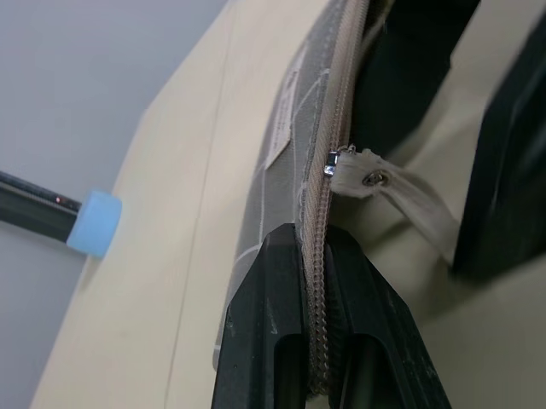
Give me the difference in range between the point at (264,171) and the point at (270,244), the first being farther. (in cm) A rough figure will do. 7 centimetres
Estimate the distance between the camera and the point at (280,159). (in cm) A rough figure will do. 13 centimetres
Distance of the point at (303,72) from the lens, in cm? A rough figure will do. 12 centimetres
